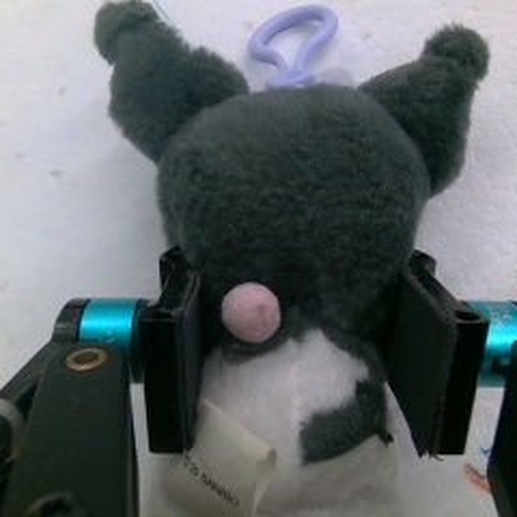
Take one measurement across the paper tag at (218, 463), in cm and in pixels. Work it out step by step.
True size ≈ 1.4 cm
Edges: (190, 450), (266, 486)
Apparent size = √((266 - 190)² + (486 - 450)²) = 84 px
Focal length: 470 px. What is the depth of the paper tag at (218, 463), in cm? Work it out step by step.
Distance = focal length × true size / apparent size = 470 × 1.4 / 84 = 7.8 cm
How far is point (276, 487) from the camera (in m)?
0.074
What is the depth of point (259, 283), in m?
0.081
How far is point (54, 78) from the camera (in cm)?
16.4
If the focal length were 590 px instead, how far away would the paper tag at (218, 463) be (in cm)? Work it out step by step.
Distance = focal length × true size / apparent size = 590 × 1.4 / 84 = 9.8 cm
